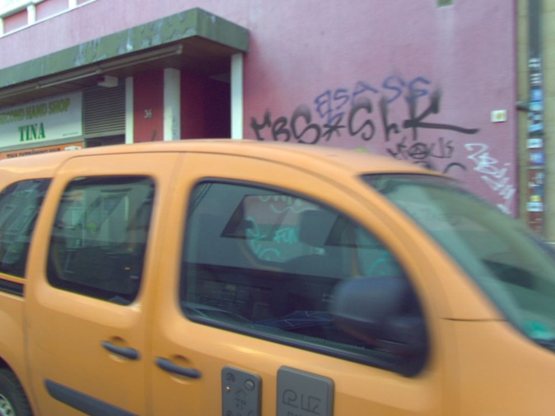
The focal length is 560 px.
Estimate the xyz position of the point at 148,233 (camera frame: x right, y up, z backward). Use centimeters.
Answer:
(-97, -19, -415)

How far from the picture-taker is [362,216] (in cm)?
178

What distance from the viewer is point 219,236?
385 cm

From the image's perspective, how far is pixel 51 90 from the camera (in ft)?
29.8

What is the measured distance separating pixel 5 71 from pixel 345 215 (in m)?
10.4

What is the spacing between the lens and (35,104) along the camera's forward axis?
385 inches

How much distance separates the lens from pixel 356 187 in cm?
170

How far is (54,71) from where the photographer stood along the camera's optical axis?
7.76 m

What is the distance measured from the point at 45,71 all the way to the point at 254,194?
694 centimetres

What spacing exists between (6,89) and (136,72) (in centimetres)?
254

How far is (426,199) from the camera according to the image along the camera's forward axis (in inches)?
71.0

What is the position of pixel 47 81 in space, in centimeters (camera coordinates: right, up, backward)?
(-346, 186, -804)

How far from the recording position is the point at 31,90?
8.99m

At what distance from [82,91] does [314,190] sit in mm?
7939

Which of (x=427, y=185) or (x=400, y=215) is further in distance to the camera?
(x=427, y=185)

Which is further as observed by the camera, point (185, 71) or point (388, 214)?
point (185, 71)

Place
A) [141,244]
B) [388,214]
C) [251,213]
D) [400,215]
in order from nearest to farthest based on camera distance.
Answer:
1. [400,215]
2. [388,214]
3. [251,213]
4. [141,244]

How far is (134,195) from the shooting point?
224cm

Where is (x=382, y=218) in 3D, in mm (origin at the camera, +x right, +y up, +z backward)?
(337, -30, -1886)

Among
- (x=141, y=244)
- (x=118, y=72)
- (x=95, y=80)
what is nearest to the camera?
(x=141, y=244)

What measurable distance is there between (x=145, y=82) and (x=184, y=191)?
247 inches

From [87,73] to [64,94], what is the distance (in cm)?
158

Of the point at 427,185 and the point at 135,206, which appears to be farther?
the point at 135,206
